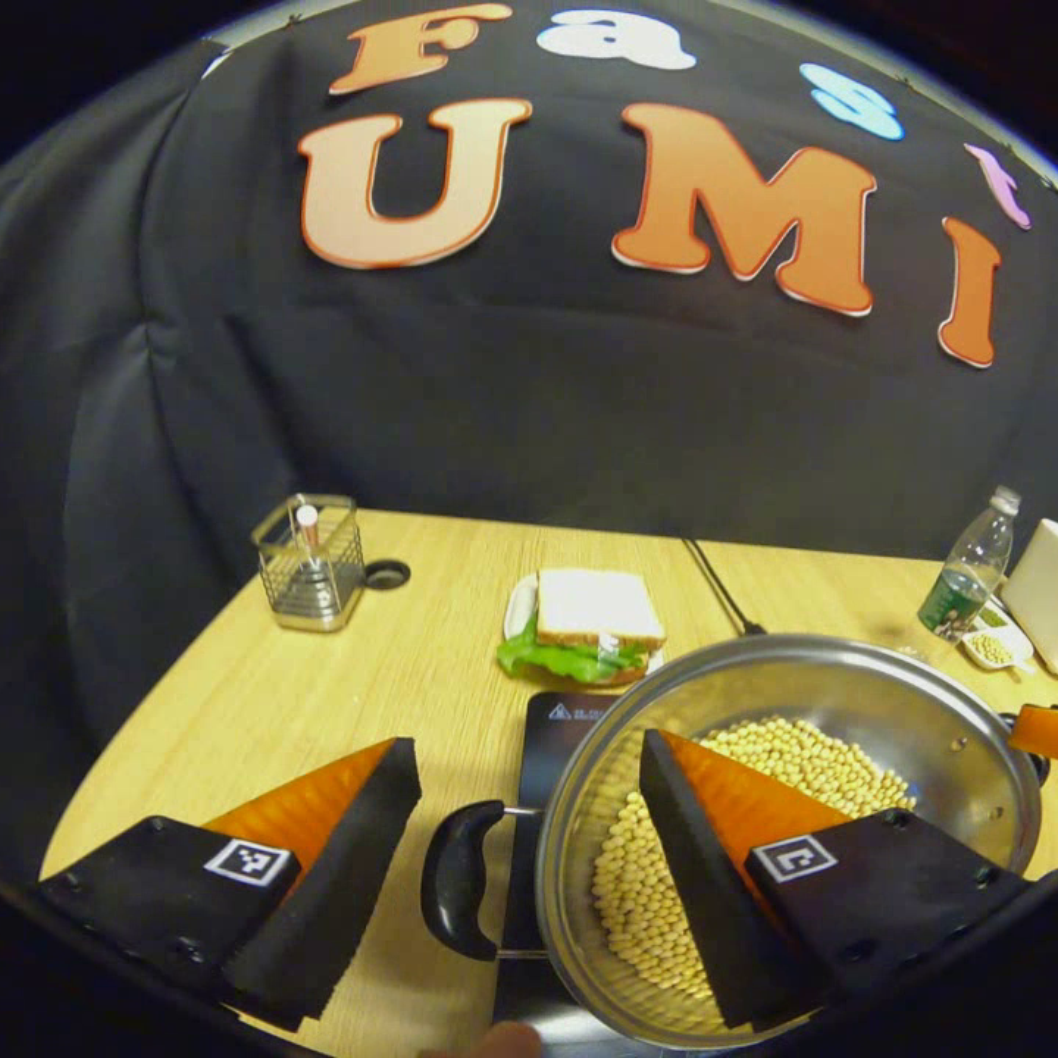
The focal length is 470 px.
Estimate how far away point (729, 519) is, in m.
0.61
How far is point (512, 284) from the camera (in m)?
0.48
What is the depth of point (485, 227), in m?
0.44
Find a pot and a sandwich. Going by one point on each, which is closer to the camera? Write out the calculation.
Pot: at (841, 685), depth: about 21.1 cm
Sandwich: at (592, 634), depth: about 35.0 cm
Compare the depths: 21.1 < 35.0
Closer: pot
